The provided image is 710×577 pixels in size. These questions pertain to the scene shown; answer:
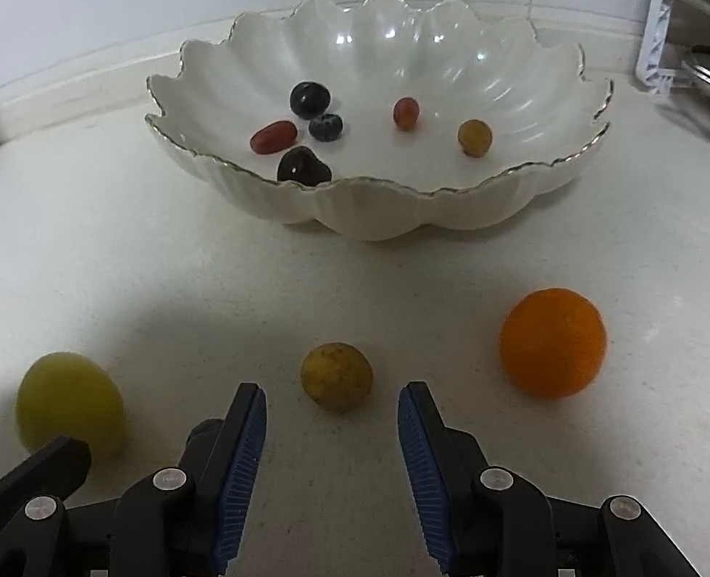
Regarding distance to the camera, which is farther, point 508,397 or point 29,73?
point 29,73

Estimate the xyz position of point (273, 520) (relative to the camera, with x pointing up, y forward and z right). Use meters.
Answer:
(-0.085, 0.146, -0.029)

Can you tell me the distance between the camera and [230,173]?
0.557ft

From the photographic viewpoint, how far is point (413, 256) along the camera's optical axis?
0.226m

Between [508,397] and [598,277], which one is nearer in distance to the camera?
[508,397]

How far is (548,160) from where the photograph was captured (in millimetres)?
222

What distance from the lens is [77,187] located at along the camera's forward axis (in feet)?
0.952

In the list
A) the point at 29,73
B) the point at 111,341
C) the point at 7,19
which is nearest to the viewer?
the point at 111,341

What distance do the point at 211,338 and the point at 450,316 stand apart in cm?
11.0

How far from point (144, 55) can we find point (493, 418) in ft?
1.359

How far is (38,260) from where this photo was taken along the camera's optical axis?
24.0cm

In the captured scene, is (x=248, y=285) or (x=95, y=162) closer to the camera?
(x=248, y=285)

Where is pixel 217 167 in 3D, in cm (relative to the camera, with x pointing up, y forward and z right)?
(4.8, 16.8, -5.5)

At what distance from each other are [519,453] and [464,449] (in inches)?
3.26

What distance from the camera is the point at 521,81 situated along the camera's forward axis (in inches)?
11.08

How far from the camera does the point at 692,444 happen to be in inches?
5.82

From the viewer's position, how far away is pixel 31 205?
0.282m

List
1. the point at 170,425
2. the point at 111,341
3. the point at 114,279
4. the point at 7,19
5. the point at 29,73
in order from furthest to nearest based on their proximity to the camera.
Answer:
the point at 29,73, the point at 7,19, the point at 114,279, the point at 111,341, the point at 170,425

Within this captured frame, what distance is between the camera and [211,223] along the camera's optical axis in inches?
9.87

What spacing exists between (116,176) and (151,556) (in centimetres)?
30.6

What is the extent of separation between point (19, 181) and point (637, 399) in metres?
0.470

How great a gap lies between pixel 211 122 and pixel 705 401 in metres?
0.329

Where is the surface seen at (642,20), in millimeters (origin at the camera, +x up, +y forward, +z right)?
(292, 352, 326)
